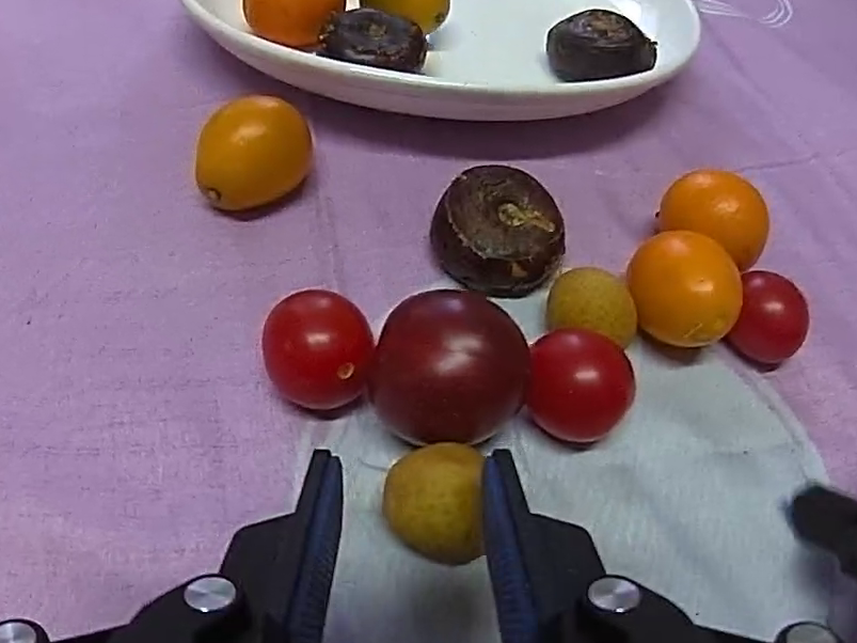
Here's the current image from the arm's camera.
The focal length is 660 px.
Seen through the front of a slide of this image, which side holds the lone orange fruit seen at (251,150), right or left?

Left.

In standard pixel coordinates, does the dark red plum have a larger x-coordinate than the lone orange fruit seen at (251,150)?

Yes.

